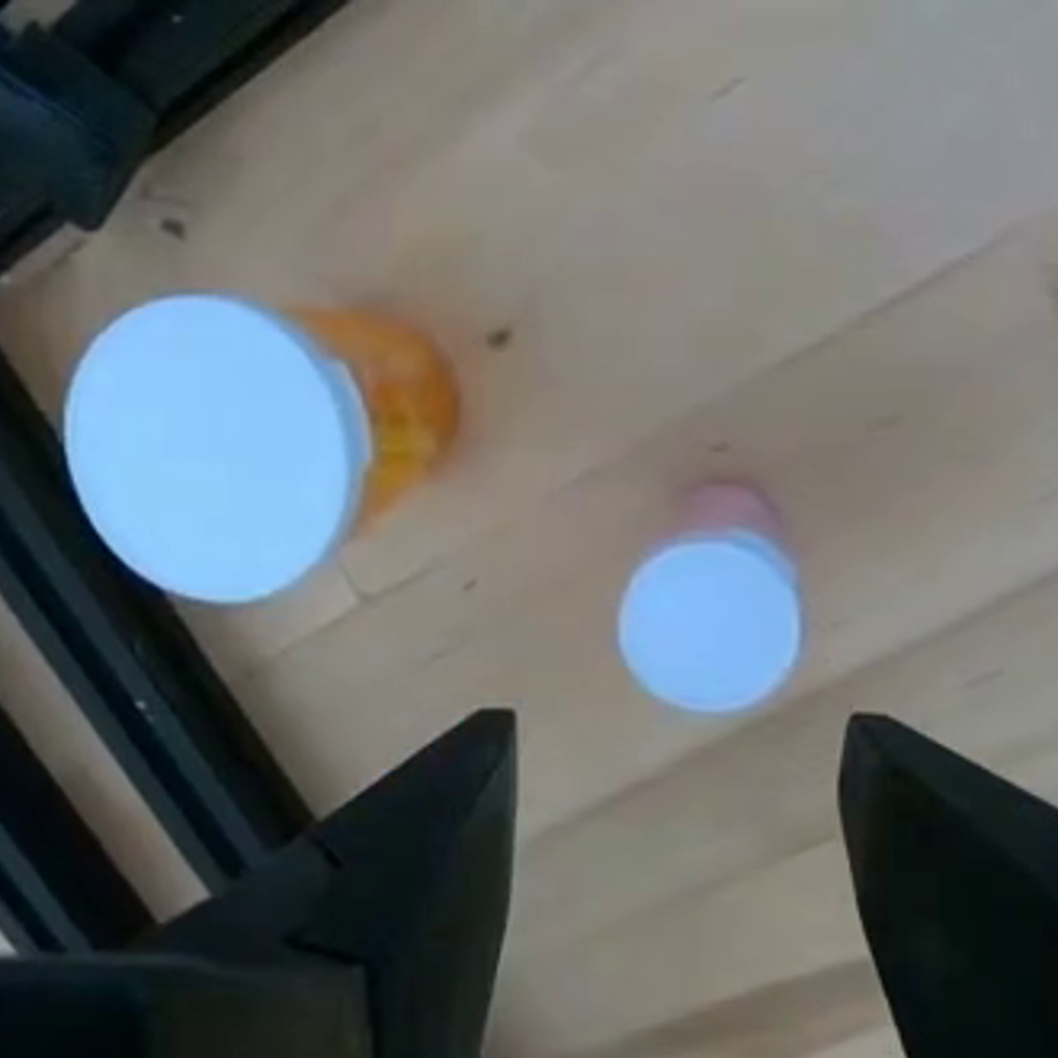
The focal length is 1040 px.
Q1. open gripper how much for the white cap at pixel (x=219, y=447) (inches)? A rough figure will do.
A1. 2 in

